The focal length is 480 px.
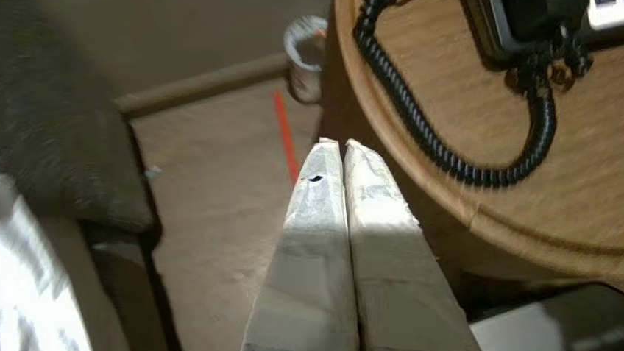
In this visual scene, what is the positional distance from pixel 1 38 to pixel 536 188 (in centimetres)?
45.2

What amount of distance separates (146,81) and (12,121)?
49.0 cm

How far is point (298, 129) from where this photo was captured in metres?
0.962

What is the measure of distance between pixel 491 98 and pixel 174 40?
55.4 cm

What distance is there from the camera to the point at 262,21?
784 mm

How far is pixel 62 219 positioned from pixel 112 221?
0.332 ft

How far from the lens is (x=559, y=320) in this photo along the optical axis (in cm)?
64.6

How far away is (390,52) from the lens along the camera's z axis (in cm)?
35.4

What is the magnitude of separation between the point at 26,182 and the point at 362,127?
271mm

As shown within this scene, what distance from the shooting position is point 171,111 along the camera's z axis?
94.8 centimetres

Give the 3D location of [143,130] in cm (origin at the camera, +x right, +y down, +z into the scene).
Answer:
(-33.7, -8.9, 93.6)

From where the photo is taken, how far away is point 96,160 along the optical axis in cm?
58.0

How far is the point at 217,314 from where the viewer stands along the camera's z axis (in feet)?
2.851

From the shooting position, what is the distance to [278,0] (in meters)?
0.742

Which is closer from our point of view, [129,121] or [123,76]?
[123,76]

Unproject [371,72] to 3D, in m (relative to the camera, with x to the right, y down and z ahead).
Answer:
(0.042, -0.074, 0.347)

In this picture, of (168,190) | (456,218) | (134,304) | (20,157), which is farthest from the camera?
(168,190)

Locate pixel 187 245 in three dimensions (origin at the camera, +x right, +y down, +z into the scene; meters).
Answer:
(-0.240, 0.134, 0.895)

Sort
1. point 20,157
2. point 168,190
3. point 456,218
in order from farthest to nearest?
point 168,190, point 20,157, point 456,218

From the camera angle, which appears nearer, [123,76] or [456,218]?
[456,218]

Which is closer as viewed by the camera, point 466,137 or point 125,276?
point 466,137

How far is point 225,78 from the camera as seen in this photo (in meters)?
0.925

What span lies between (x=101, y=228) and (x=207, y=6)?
0.349 meters
